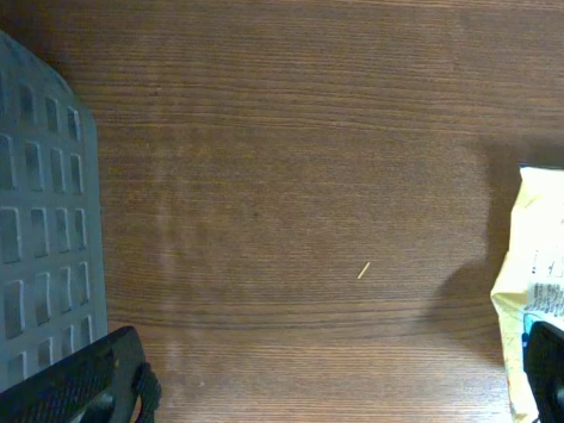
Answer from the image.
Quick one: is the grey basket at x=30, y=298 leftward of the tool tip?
Yes.

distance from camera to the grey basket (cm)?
Roughly 21.7 centimeters.

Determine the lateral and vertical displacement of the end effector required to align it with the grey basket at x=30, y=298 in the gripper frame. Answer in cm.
Left 17.4 centimeters; down 6.8 centimeters.

